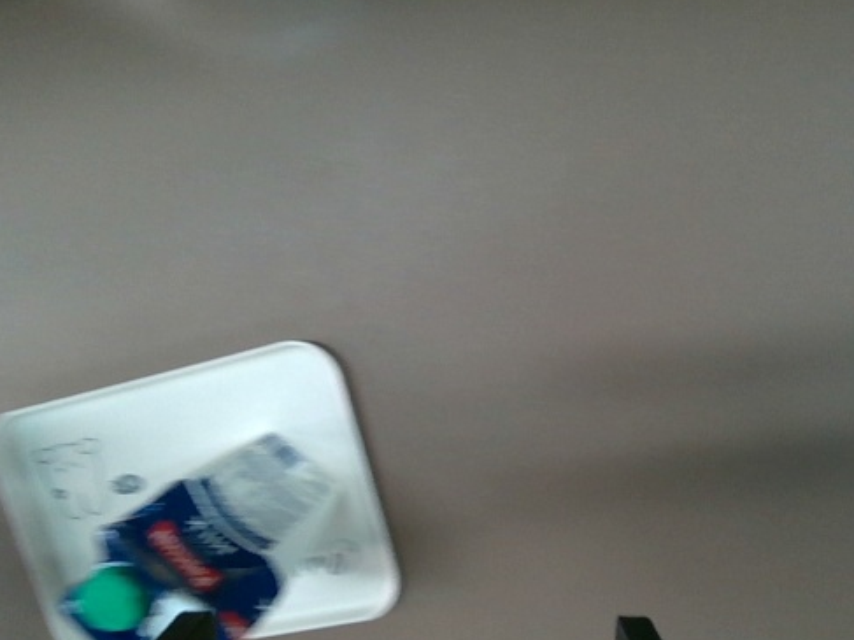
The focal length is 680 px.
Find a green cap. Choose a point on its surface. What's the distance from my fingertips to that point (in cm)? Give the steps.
Where the fingertips would meet: at (422, 633), depth ≈ 16.4 cm
Green cap: at (114, 602), depth ≈ 32.3 cm
Forward = object depth - fingertip depth = 32.3 - 16.4 = 15.9 cm
Right of the fingertips ≈ -15.8 cm
Down from the fingertips ≈ 4.4 cm
Total distance = √(forward² + right² + down²) = √(15.9² + (-15.8)² + 4.4²) = 22.8 cm
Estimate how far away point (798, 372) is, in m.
0.45
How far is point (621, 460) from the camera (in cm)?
48.0
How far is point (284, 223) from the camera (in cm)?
48.9
